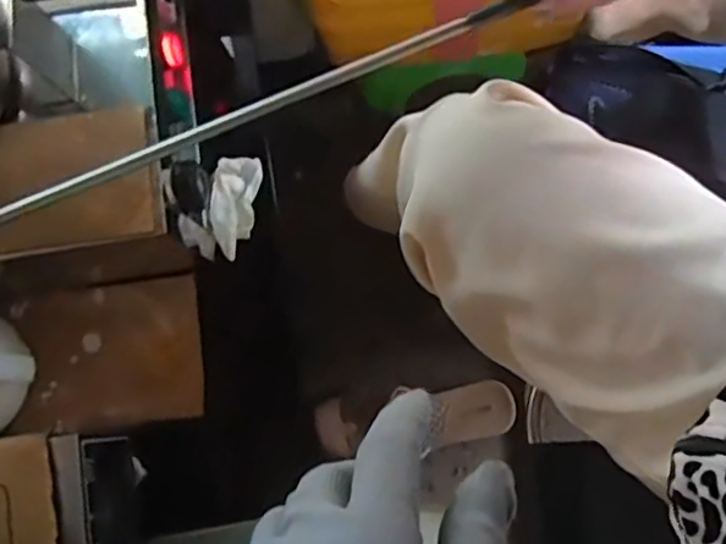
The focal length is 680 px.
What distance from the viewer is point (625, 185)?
39.1 centimetres

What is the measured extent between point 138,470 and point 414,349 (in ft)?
1.111

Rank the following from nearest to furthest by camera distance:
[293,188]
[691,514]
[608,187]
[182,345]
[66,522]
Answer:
[691,514] < [608,187] < [66,522] < [182,345] < [293,188]

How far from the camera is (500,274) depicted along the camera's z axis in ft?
1.330

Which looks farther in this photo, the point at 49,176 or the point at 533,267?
the point at 49,176

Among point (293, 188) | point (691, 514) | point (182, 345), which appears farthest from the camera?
point (293, 188)

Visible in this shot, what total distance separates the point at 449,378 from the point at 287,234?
0.258 m

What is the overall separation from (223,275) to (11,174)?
0.257m

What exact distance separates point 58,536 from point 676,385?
0.435 meters

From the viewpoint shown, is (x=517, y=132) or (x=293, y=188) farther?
(x=293, y=188)

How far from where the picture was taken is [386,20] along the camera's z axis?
0.680 meters

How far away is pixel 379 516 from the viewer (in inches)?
7.70

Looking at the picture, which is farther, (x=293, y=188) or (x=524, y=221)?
(x=293, y=188)

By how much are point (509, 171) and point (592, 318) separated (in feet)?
0.335

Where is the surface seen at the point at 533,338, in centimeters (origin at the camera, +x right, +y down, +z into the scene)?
(11.5, 4.4, 44.3)

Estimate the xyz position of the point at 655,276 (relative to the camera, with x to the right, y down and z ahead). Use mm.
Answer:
(171, 3, 379)

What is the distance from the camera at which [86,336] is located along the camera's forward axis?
2.073 ft

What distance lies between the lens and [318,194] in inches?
36.79

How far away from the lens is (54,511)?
19.81 inches

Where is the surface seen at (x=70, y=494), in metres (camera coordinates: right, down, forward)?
(-0.207, 0.160, 0.510)

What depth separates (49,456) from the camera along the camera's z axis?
0.513 meters

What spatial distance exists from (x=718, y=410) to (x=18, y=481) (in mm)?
467

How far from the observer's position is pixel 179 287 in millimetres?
628
